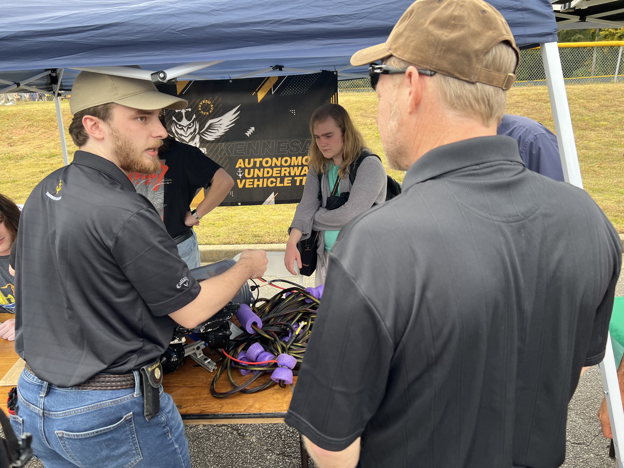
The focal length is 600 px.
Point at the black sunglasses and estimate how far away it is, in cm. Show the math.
Pixel: (390, 71)
Opposite edges: (368, 73), (435, 72)
Apparent size = sqrt((435 - 368)**2 + (73 - 72)**2) = 67 px
Physical size ~ 12.0 cm
Depth = focal length * physical size / apparent size = 600 * 12.0 / 67 = 107.5 cm
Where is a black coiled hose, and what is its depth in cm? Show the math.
Pixel: (271, 337)
Opposite edges: (219, 397), (310, 294)
Apparent size = sqrt((310 - 219)**2 + (397 - 294)**2) = 137 px
Physical size ~ 44.1 cm
Depth = focal length * physical size / apparent size = 600 * 44.1 / 137 = 193.1 cm
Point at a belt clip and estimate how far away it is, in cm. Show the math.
Pixel: (151, 387)
Opposite edges: (150, 419), (151, 361)
Apparent size = sqrt((151 - 150)**2 + (419 - 361)**2) = 58 px
Physical size ~ 13.1 cm
Depth = focal length * physical size / apparent size = 600 * 13.1 / 58 = 135.5 cm
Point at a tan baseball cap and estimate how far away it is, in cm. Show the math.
Pixel: (119, 93)
Opposite edges: (72, 88), (188, 103)
Apparent size = sqrt((188 - 72)**2 + (103 - 88)**2) = 117 px
Physical size ~ 29.3 cm
Depth = focal length * physical size / apparent size = 600 * 29.3 / 117 = 150.3 cm
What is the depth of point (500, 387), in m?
1.030
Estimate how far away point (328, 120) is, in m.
2.466
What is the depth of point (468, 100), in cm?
101.8
